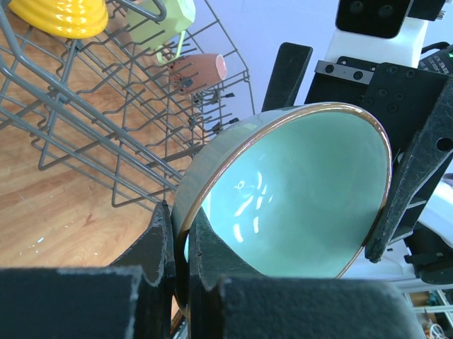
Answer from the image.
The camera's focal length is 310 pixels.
<question>Tell me: right or left, which way does the yellow bowl at pixel column 74, row 19 have to move to be centred across the width of the photo?</question>
<answer>Right</answer>
<question>Horizontally in the photo, is the path from the yellow bowl at pixel column 74, row 19 to the pink mug to the right or to the left?</question>
<answer>Right</answer>
<question>Against the pink mug as a reference, what is the depth of the yellow bowl at pixel column 74, row 19 relative to the camera? Answer farther or closer.</question>
<answer>Closer</answer>
<question>Fingers open to 10 cm. Is the pink mug narrow enough for them?</question>
<answer>Yes</answer>
